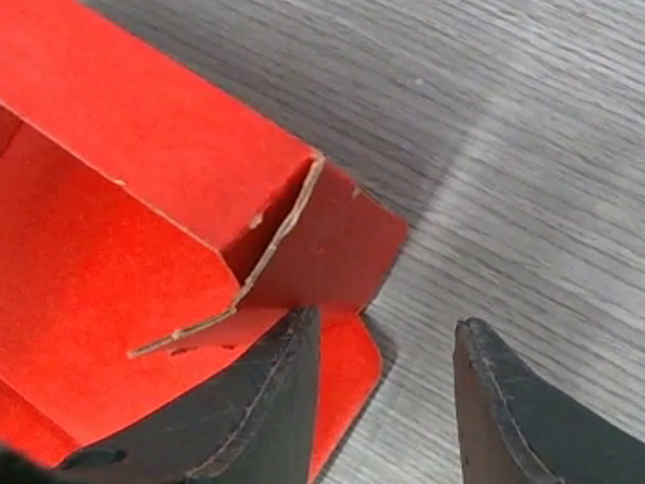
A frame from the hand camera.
Prompt: Pixel [371, 32] is how far from the camera? Round it. Use a full sentence.
Response: The z-distance from the camera to pixel [371, 32] is 0.20 m.

Prompt: Depth-wise, pixel [411, 233] or pixel [160, 99]: which comes first? Use a full sentence.
Response: Of the two, pixel [411, 233] and pixel [160, 99], the one nearest the camera is pixel [160, 99].

Prompt: How far back from the lens is pixel [279, 481]? Round it. Use a full sentence.
Response: The image puts pixel [279, 481] at a depth of 0.10 m.

Prompt: Please report the distance between the lens and pixel [200, 30]. Round it. Use a full sentence.
Response: The estimated depth of pixel [200, 30] from the camera is 0.21 m.

Prompt: camera to pixel [422, 453] distance pls
Round it. Use a full sentence.
Response: The distance between the lens and pixel [422, 453] is 0.19 m.

Prompt: Give me the depth of pixel [143, 378]. Round it. Use a full sentence.
Response: From where the picture was taken, pixel [143, 378] is about 0.22 m away.

Prompt: What is the direct line distance between pixel [143, 378] and pixel [200, 30]? Round it. Use a full sentence.
Response: Pixel [143, 378] and pixel [200, 30] are 0.10 m apart.

